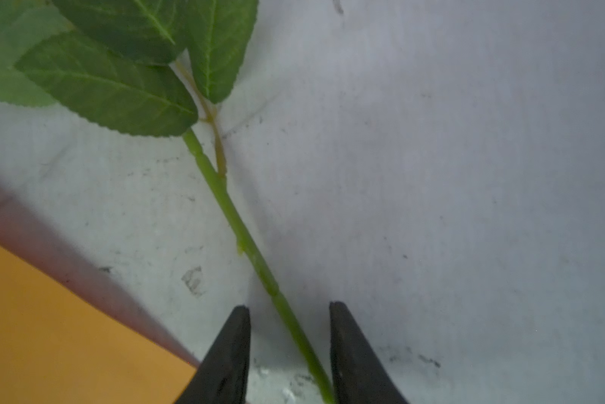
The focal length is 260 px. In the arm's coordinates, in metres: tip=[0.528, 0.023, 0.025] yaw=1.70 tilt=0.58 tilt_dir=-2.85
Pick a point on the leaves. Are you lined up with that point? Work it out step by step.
Leaves: pixel (115, 9)
Where the gripper would land: (285, 312)
Offset right in the image ≈ -0.059 m
Offset up in the image ≈ 0.105 m
Image right, in the arm's axes = (cos(yaw), sin(yaw)) = (cos(1.70), sin(1.70)) = (-0.129, 0.992)
Image up, in the arm's axes = (-sin(yaw), cos(yaw)) = (-0.992, -0.129)
Move = offset right · image right + offset up · image up = -0.059 · (-0.129, 0.992) + 0.105 · (-0.992, -0.129) = (-0.097, -0.072) m
Goal = tip + move = (0.528, 0.023) + (-0.097, -0.072) = (0.431, -0.049) m
Length of the move = √((-0.097)² + (-0.072)²) = 0.121 m
Lined up (within 0.02 m)? 0.121 ≥ 0.02, so no
